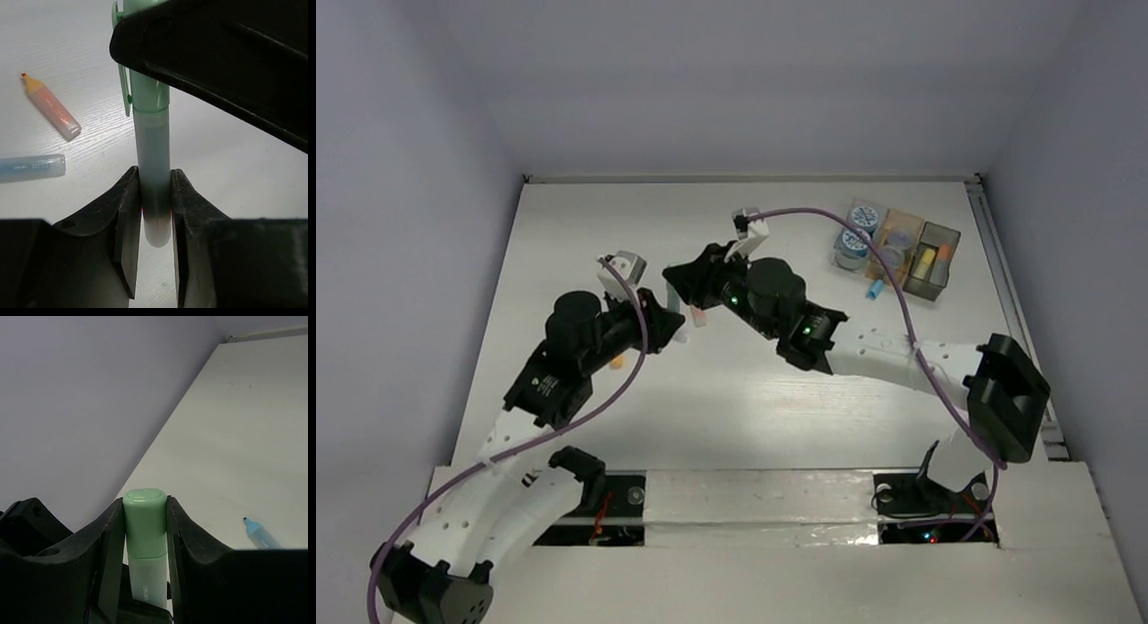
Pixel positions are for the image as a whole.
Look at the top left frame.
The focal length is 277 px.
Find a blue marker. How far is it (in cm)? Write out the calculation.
Pixel: (18, 168)
Endpoints: (14, 158), (16, 181)
Apparent size = sqrt((16 - 14)^2 + (181 - 158)^2) = 23 px
True size ≈ 2.6 cm
Depth = focal length * true size / apparent size = 277 * 2.6 / 23 = 31.3 cm
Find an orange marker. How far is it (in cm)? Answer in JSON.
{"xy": [49, 107], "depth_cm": 34.2}
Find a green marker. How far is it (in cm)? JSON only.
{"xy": [150, 110], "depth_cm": 10.3}
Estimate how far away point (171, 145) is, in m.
0.405
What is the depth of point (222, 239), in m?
0.033
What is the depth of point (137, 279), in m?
0.082
